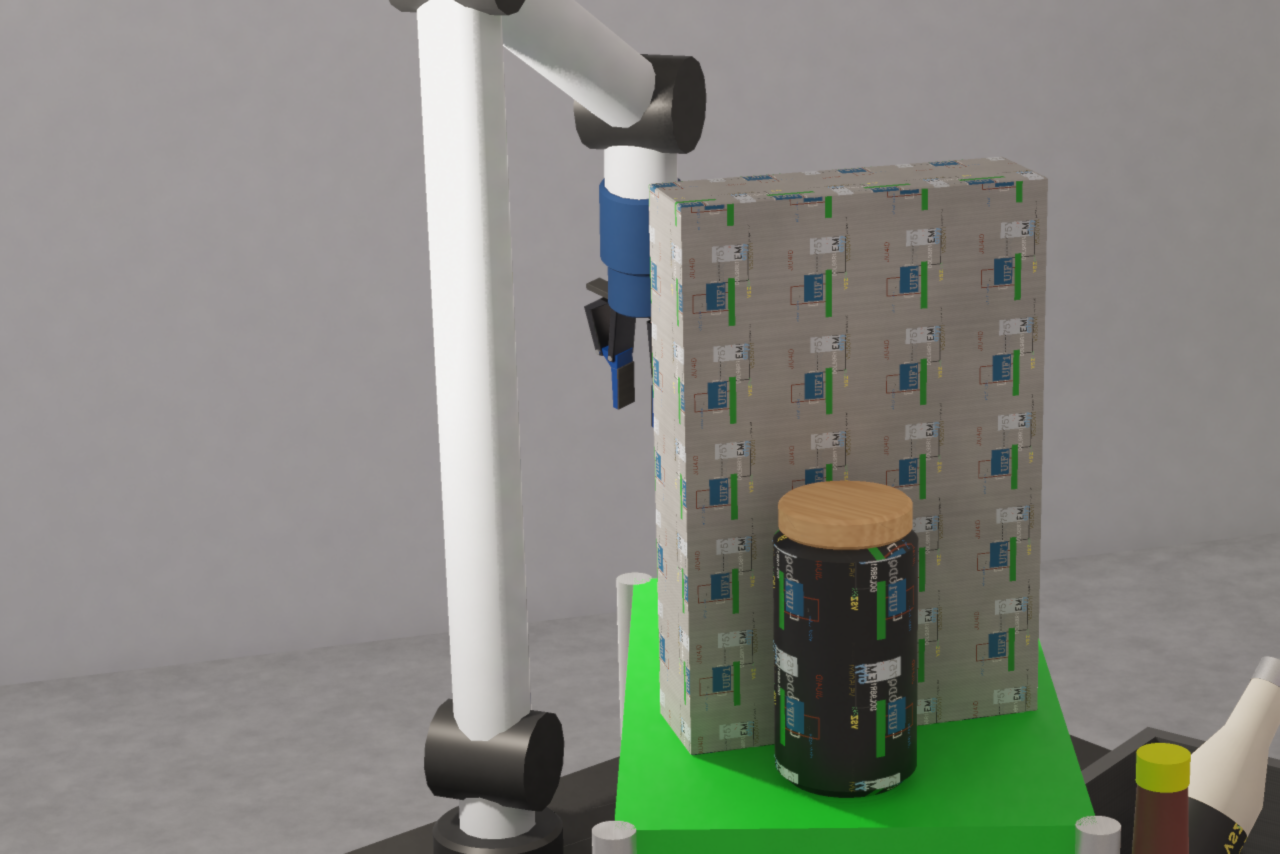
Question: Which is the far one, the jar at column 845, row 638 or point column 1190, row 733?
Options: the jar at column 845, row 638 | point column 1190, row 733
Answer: point column 1190, row 733

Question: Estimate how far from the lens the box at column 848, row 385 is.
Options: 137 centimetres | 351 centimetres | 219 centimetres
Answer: 137 centimetres

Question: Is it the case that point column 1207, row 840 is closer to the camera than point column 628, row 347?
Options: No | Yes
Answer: Yes

